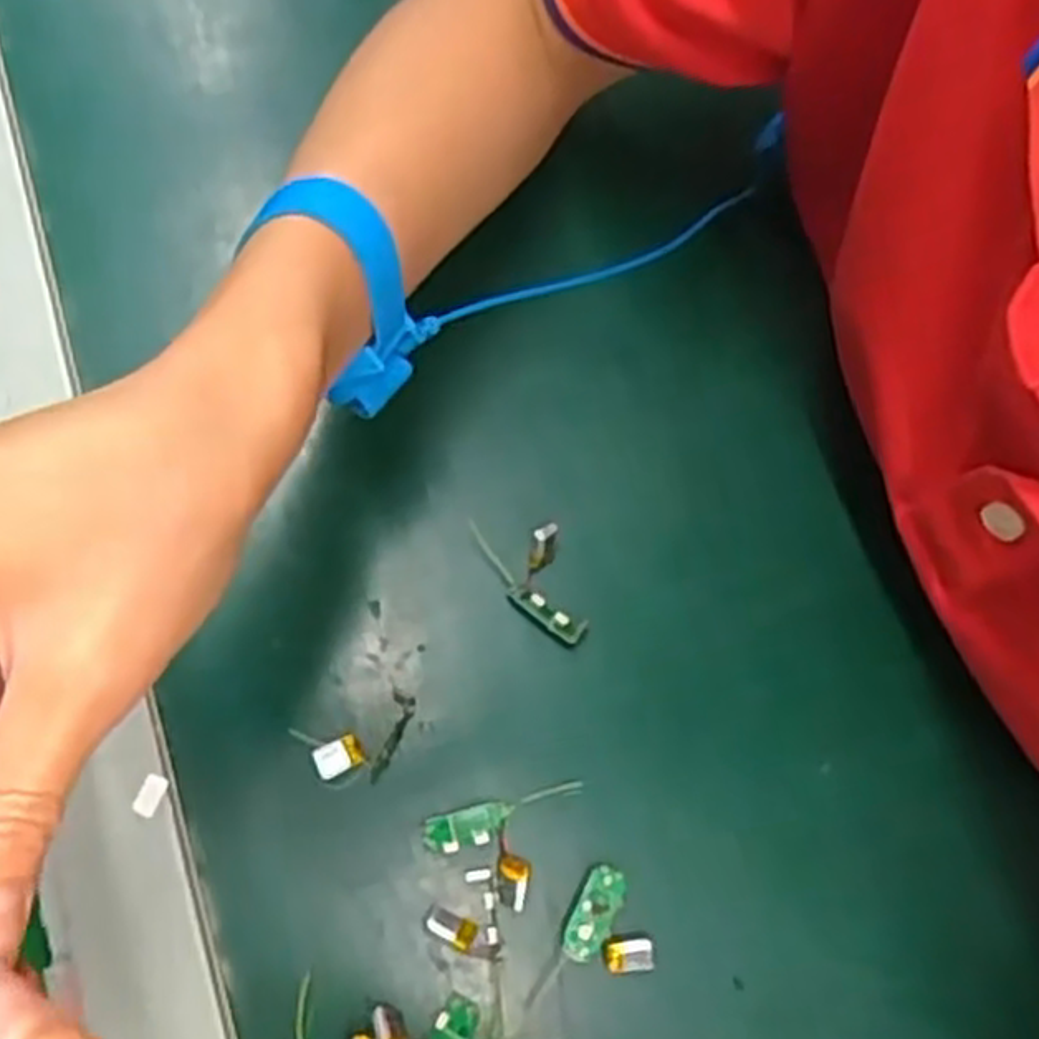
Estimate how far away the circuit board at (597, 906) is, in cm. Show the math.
Edge pixels: (616, 867), (571, 961)
Actual span ≈ 3.2 cm
Apparent span = √((616 - 571)² + (961 - 867)²) = 104 px
Focal length ≈ 1150 px
Depth = focal length · actual span / apparent span = 1150 · 3.2 / 104 = 35.4 cm
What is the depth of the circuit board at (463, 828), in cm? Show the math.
Edge pixels: (422, 835), (514, 810)
Actual span ≈ 3.0 cm
Apparent span = √((514 - 422)² + (835 - 810)²) = 95 px
Depth = focal length · actual span / apparent span = 1150 · 3.0 / 95 = 36.3 cm
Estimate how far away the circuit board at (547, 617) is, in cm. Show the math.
Edge pixels: (507, 591), (583, 639)
Actual span ≈ 3.0 cm
Apparent span = √((583 - 507)² + (639 - 591)²) = 90 px
Depth = focal length · actual span / apparent span = 1150 · 3.0 / 90 = 38.3 cm
